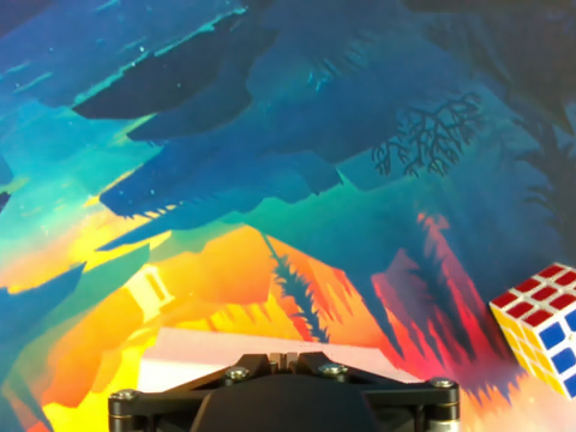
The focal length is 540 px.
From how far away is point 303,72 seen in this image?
332 millimetres

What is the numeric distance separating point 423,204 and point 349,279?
0.224 feet

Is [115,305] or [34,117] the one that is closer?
[34,117]

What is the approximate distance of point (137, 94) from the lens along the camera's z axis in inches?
12.63

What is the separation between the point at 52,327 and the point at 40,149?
108 mm

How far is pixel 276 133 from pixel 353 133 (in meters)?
0.05

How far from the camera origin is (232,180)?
33.6cm

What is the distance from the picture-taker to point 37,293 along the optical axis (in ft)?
1.08

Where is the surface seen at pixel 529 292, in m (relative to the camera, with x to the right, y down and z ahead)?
(0.159, 0.050, 0.357)

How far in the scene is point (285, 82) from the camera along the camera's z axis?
33.2 centimetres

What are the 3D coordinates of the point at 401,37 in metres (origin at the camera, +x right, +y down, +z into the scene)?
(0.070, -0.110, 0.338)

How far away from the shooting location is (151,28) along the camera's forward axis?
0.32 m

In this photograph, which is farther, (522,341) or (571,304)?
(522,341)

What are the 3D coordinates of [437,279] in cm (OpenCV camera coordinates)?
(10.0, 4.2, 36.3)

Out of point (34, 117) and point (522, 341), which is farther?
point (522, 341)

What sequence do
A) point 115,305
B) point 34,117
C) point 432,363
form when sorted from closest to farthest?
1. point 34,117
2. point 115,305
3. point 432,363

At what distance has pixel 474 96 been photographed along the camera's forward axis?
1.146 feet

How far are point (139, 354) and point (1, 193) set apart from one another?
127 millimetres

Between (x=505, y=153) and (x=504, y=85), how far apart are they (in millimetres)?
43

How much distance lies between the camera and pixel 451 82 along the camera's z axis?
346 mm

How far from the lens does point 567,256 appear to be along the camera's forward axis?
0.38m

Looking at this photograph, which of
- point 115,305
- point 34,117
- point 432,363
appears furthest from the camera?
point 432,363

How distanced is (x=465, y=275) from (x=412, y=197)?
6.6cm
